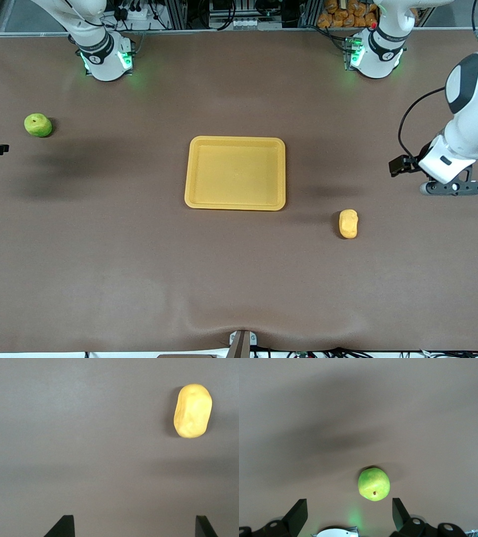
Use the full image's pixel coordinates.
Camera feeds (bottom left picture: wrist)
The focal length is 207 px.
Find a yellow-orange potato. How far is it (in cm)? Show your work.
Location: (192, 410)
Endpoints: (187, 437), (198, 384)
Size in pixels = √((198 − 187)² + (437 − 384)²) = 54 px
True size ≈ 9.1 cm
Distance from the camera = focal length × true size / size in pixels = 207 × 9.1 / 54 = 34.9 cm
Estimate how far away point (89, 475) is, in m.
0.417
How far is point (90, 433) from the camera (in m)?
0.399
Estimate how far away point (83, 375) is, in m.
0.376
